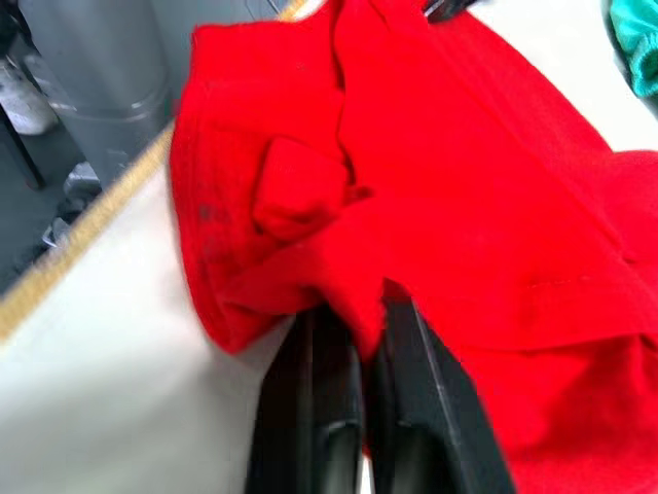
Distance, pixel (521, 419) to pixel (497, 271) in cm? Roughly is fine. approx. 4 centimetres
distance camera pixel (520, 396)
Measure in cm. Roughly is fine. approx. 10 centimetres
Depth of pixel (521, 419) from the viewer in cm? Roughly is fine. approx. 10 centimetres
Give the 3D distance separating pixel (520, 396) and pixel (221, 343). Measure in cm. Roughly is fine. approx. 8 centimetres
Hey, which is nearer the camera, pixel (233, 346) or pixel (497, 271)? pixel (233, 346)
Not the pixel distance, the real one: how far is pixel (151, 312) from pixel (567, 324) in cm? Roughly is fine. approx. 10 centimetres
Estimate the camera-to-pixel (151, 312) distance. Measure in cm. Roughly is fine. approx. 9 centimetres
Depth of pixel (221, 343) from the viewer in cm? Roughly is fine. approx. 8 centimetres
